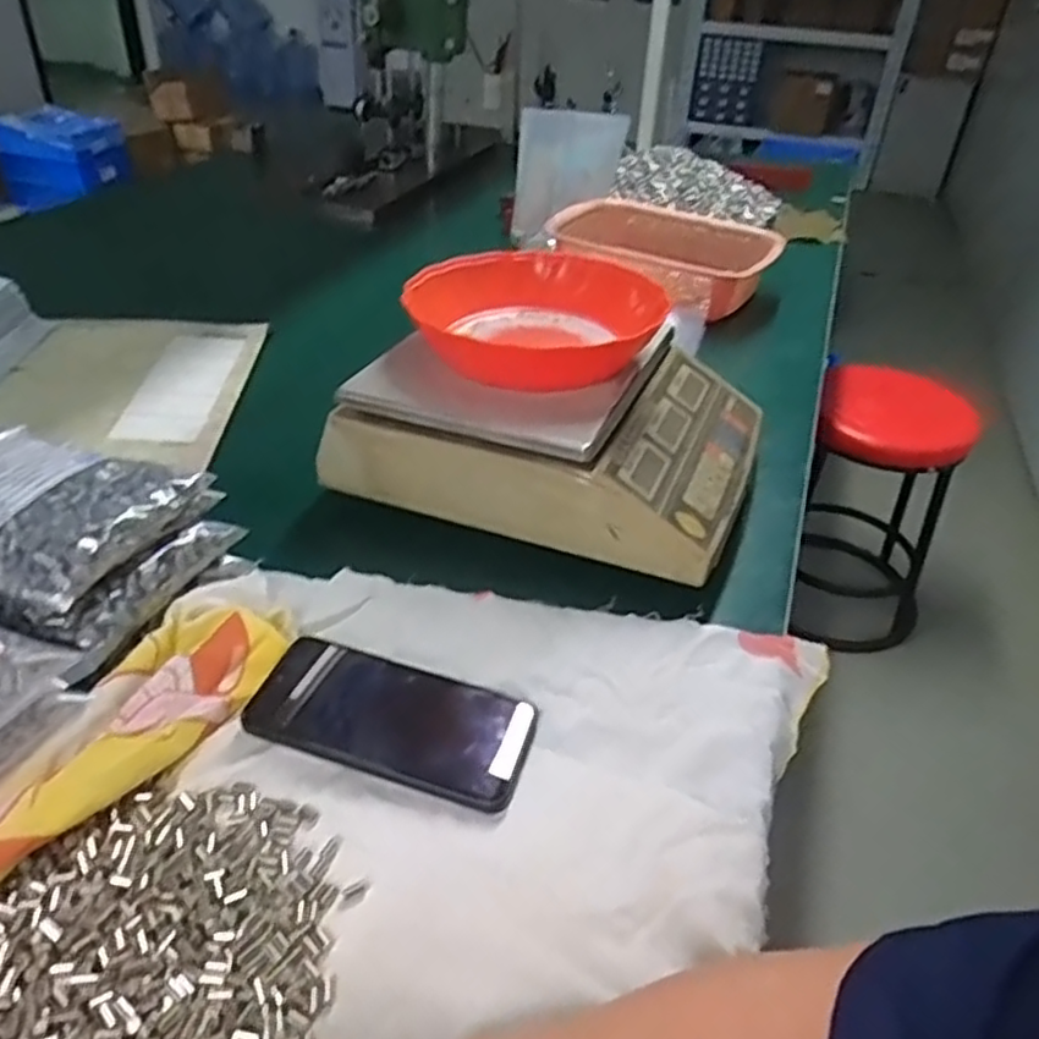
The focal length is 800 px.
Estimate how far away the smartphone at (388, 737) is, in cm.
48.0
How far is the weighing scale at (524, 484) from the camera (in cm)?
71.3
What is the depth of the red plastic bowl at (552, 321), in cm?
67.7
